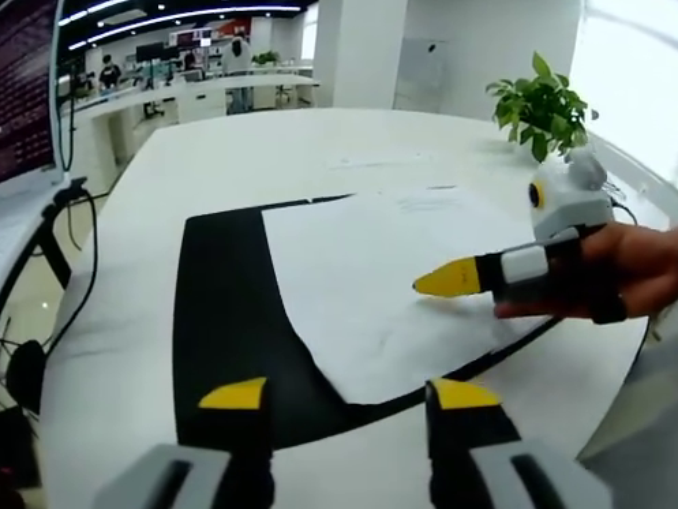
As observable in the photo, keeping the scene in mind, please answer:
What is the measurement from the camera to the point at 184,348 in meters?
0.218

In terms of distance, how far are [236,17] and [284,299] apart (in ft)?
26.962

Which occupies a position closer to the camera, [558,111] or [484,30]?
[558,111]

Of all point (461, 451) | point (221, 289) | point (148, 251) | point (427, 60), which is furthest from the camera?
point (427, 60)

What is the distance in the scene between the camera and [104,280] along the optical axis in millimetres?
265

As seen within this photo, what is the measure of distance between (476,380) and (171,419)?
0.829 ft

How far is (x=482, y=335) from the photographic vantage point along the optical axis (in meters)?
0.240

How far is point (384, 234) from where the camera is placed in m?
0.362

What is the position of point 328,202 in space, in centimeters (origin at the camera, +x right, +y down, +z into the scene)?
(-1.6, -7.7, 42.1)

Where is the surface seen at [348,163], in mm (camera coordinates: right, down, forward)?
(19, -185, 562)

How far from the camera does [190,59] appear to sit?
3065mm

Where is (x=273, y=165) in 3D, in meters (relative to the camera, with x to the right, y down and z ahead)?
(-0.129, -0.173, 0.534)

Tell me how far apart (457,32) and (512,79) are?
2.844 feet

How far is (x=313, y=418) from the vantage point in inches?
7.29

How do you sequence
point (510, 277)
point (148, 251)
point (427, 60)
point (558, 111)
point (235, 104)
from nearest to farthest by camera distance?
point (510, 277), point (148, 251), point (558, 111), point (427, 60), point (235, 104)

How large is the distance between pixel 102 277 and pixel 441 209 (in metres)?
0.488

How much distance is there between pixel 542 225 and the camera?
200 millimetres

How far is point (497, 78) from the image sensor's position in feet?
6.768

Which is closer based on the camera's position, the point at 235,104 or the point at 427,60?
the point at 427,60

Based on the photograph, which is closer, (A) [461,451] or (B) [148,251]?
(A) [461,451]

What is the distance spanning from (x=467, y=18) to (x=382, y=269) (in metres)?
3.268

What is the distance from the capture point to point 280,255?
322 mm

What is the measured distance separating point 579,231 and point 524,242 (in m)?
0.229
